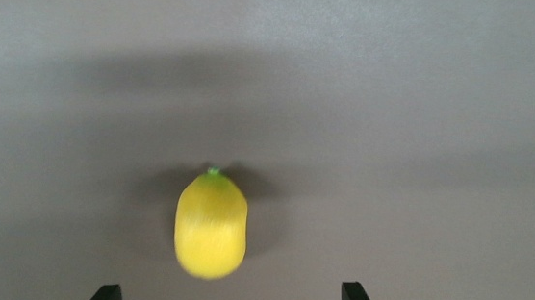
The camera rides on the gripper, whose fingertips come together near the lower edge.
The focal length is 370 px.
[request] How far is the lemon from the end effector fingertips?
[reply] 12.0 cm.
